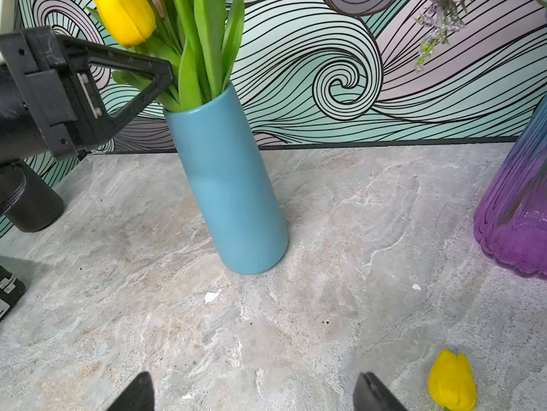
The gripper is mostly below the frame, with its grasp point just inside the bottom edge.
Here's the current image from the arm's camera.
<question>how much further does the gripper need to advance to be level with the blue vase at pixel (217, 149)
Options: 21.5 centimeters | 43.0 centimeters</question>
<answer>21.5 centimeters</answer>
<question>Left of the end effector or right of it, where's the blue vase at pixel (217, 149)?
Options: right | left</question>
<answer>left</answer>
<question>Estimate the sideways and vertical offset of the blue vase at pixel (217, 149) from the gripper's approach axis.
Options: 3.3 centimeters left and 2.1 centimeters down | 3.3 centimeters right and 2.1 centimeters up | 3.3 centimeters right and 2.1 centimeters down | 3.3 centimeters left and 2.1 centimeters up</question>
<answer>3.3 centimeters left and 2.1 centimeters up</answer>
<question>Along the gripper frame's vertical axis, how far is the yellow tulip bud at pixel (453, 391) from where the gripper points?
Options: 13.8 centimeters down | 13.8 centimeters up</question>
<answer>13.8 centimeters down</answer>
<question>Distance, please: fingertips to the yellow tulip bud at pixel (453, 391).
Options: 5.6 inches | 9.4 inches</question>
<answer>9.4 inches</answer>
